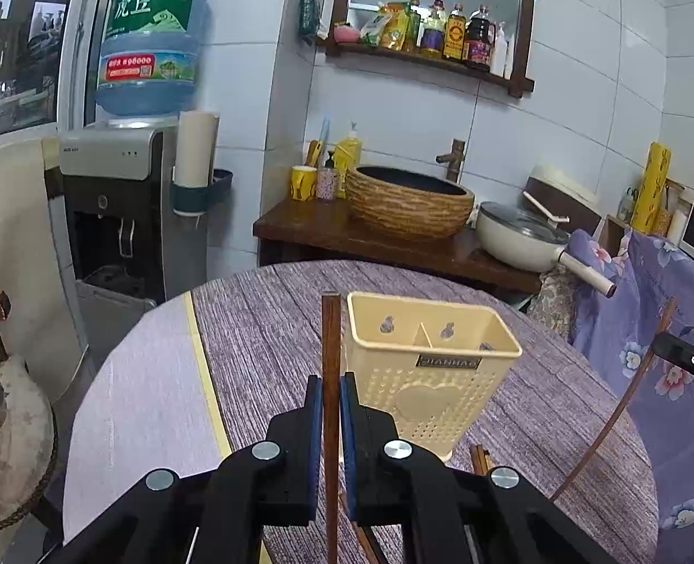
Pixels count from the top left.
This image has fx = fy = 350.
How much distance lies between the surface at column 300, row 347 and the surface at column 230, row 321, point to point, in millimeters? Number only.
110

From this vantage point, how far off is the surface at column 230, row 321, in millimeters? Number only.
470

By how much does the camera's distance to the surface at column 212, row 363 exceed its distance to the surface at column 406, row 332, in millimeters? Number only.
77

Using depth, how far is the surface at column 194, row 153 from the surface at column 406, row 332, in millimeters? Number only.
598

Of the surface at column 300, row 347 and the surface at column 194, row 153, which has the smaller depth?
surface at column 300, row 347

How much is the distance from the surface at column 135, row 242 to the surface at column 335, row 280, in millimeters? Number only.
488

